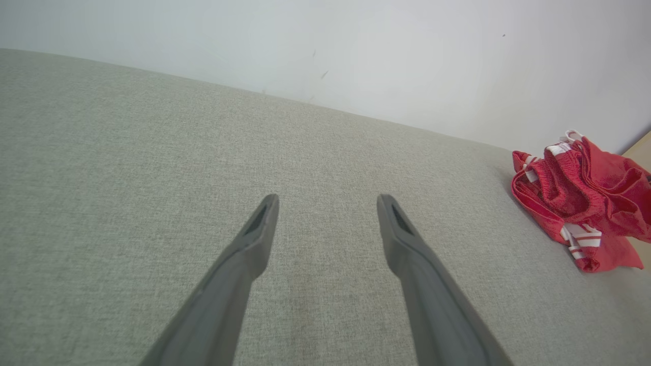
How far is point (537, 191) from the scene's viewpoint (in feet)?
1.062

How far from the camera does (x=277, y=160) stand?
236 millimetres

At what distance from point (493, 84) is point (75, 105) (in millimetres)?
794

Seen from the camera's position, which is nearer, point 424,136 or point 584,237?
point 584,237

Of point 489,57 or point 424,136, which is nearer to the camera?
point 424,136

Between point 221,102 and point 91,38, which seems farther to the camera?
point 91,38

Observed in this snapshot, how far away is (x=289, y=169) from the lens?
0.233 metres

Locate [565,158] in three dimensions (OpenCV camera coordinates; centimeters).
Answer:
(31.3, -2.5, 30.2)

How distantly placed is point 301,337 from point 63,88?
315 millimetres

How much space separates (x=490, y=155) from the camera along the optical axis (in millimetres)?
457

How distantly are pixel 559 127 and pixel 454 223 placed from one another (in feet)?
2.812

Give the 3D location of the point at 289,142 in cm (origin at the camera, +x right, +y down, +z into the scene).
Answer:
(-3.6, -3.7, 26.5)

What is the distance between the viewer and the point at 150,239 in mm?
150

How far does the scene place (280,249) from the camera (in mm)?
172

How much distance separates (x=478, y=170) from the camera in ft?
1.240

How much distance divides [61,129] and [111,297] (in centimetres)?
15.7

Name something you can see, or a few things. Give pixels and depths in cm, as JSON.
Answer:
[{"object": "garment", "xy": [574, 198], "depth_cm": 28.8}]

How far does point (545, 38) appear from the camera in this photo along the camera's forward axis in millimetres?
557
